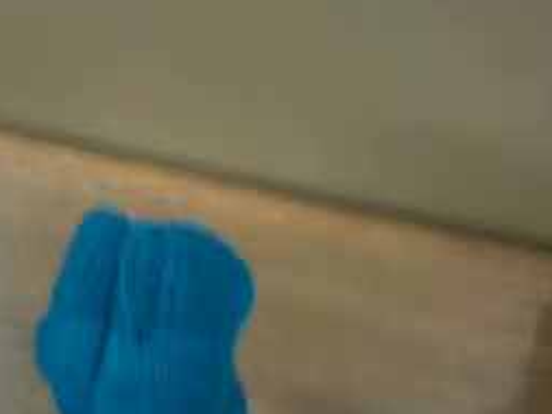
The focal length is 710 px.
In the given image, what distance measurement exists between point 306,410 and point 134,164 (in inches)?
5.69

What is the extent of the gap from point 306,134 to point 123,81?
7.8cm

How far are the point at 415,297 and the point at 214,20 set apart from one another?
0.177 meters

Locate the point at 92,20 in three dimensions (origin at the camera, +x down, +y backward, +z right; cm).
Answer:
(-6.6, -24.5, -6.5)

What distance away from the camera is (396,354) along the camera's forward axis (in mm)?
338

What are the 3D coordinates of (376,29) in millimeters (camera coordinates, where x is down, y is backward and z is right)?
(-54, -228, 29)

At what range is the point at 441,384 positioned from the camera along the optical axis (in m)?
0.336

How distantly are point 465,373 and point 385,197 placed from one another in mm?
88

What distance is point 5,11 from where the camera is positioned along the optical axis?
248mm

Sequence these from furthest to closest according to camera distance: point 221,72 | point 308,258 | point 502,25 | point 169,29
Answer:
point 308,258
point 221,72
point 169,29
point 502,25

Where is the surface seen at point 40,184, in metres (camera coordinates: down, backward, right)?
(-0.012, -0.339, -0.117)

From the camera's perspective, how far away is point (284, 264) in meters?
0.345

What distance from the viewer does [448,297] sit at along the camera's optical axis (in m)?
0.354

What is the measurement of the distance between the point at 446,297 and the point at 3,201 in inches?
8.59

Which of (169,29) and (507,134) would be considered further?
(507,134)

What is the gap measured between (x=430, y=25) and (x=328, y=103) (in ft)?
0.195

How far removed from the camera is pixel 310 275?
34.6cm

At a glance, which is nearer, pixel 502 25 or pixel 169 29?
pixel 502 25

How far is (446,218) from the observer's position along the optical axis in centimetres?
35.8

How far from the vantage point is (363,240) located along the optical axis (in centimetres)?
35.8

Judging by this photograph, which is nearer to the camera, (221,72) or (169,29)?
(169,29)

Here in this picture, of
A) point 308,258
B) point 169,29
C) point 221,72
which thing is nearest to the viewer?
point 169,29

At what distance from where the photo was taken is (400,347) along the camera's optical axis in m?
0.339
